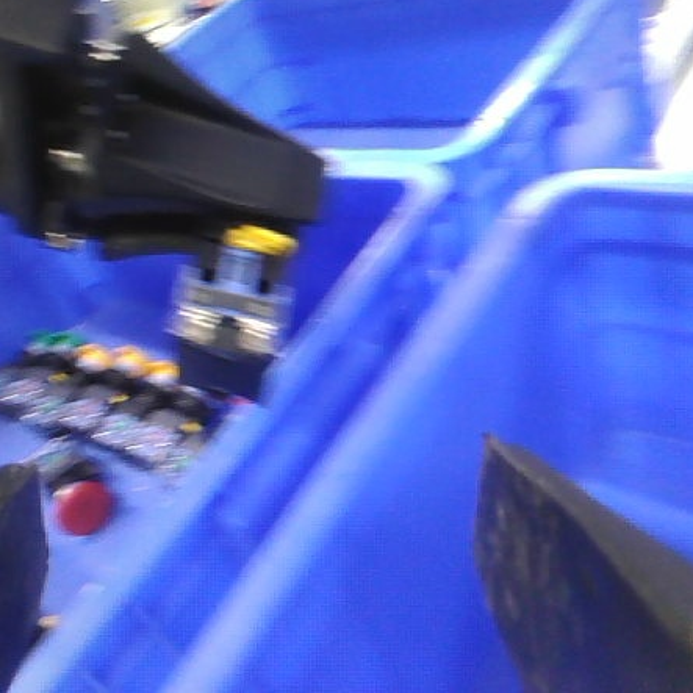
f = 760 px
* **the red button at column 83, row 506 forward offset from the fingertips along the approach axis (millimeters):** 318
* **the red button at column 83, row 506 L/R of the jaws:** left
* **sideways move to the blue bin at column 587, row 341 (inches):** right 6.2
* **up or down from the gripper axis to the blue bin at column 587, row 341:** down
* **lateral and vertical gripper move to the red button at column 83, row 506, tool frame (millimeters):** left 106 and down 225
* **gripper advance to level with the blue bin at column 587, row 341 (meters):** 0.227
